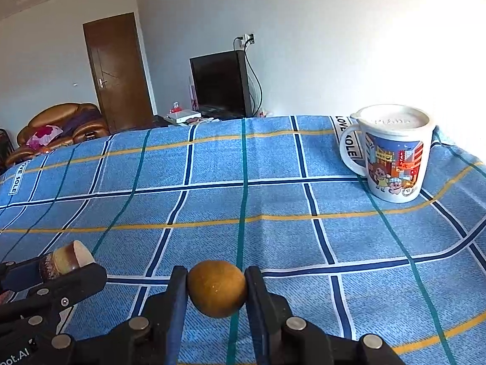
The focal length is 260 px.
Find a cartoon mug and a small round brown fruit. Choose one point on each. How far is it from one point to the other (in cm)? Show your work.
Cartoon mug: at (396, 132), depth ~ 20.0 cm
Small round brown fruit: at (216, 286), depth ~ 10.2 cm
Difference across the image ~ 20.7 cm
Depth difference = 20.0 - 10.2 = 9.8 cm
Distance = sqrt(difference across the image**2 + depth difference**2) = sqrt(20.7**2 + 9.8**2) = 22.9 cm
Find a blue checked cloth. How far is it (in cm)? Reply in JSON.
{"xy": [265, 193], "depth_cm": 30.6}
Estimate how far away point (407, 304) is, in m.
0.14
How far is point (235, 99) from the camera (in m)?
1.55
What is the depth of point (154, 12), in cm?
266.7
